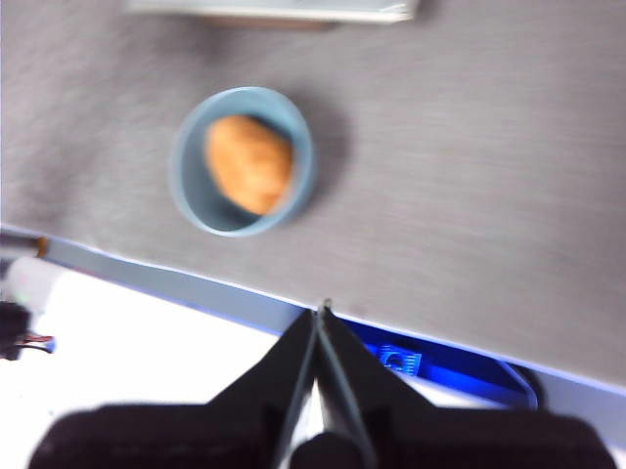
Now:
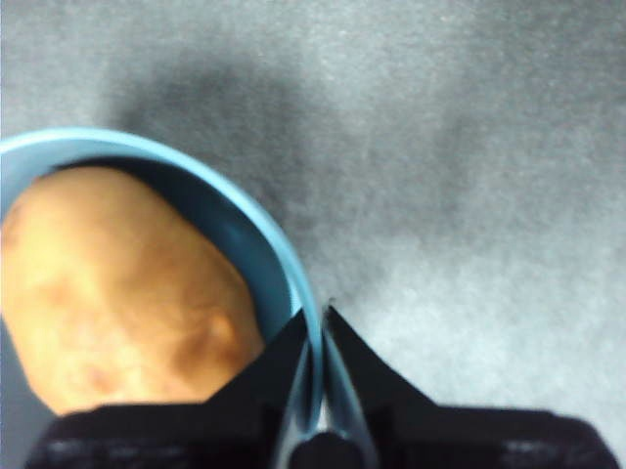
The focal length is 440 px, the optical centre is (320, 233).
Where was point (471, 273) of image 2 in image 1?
[399, 158]
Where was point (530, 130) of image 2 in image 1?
[423, 102]
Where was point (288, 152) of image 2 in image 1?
[334, 113]
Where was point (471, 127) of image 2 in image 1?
[403, 101]
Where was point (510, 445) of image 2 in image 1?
on the gripper
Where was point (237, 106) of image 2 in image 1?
[317, 96]
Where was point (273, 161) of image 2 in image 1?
[327, 116]
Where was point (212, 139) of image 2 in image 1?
[305, 108]
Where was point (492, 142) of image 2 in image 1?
[410, 106]
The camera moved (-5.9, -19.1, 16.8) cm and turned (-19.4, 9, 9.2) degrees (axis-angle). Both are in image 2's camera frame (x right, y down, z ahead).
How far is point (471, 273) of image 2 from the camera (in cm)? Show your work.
Match in image 1: (399, 158)
Lens distortion: small
Without the rotation = (399, 158) rotated by (19.4, -9, -9.2) degrees = (307, -17)
Parallax in y = -17 - 273 = -290 px
Pixels from centre = -17 - 233 = -250 px
Depth = (focal length * move down - pixels from centre * move ahead) / parallax = (440 * (-19.1) - (-250) * 16.8) / (-290) = (-8404 - (-4200)) / (-290) = -4204 / (-290) = 14.5 cm
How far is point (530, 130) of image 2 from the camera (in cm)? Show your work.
Match in image 1: (423, 102)
Lens distortion: small
Without the rotation = (423, 102) rotated by (19.4, -9, -9.2) degrees = (325, -93)
Parallax in y = -93 - 130 = -223 px
Pixels from centre = -93 - 233 = -326 px
Depth = (focal length * move down - pixels from centre * move ahead) / parallax = (440 * (-19.1) - (-326) * 16.8) / (-223) = (-8404 - (-5476.8)) / (-223) = -2927.2 / (-223) = 13.1 cm
